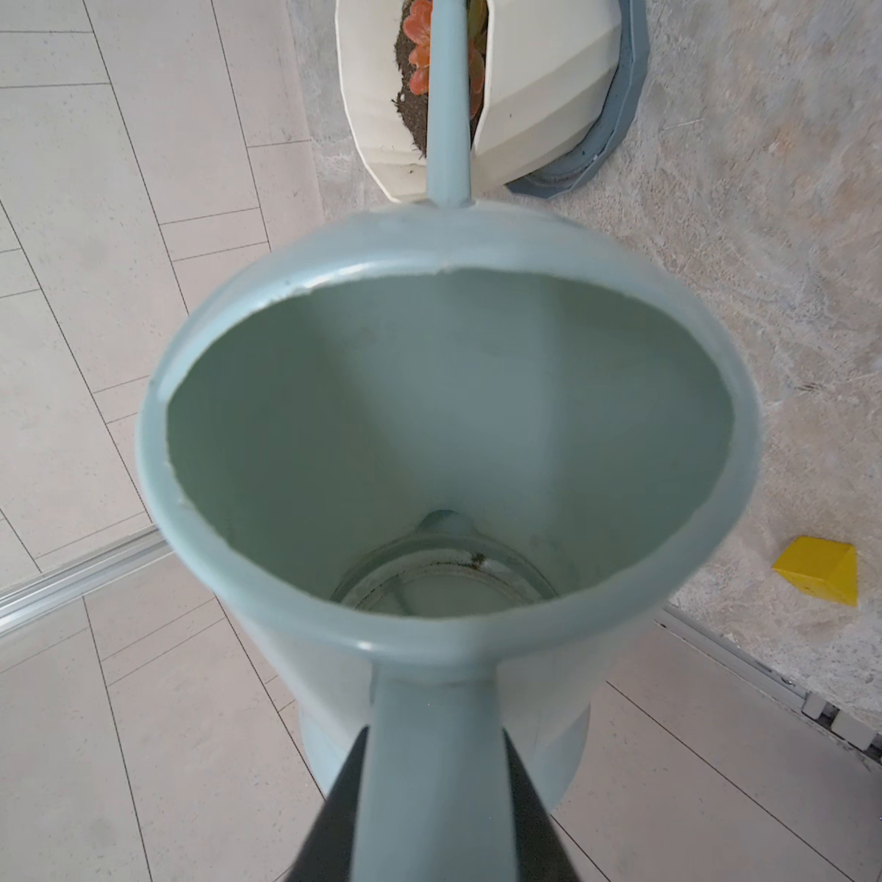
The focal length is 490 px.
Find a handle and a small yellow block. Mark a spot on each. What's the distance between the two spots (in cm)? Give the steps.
Handle: at (435, 825), depth ≈ 4.9 cm
Small yellow block: at (817, 564), depth ≈ 29.0 cm
Difference across the image ≈ 22.6 cm
Depth difference = 29.0 - 4.9 = 24.1 cm
Straight-line distance = √(difference across the image² + depth difference²) = √(22.6² + 24.1²) = 33.0 cm
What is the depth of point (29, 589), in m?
0.585
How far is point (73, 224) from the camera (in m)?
0.526
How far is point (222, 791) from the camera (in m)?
0.410
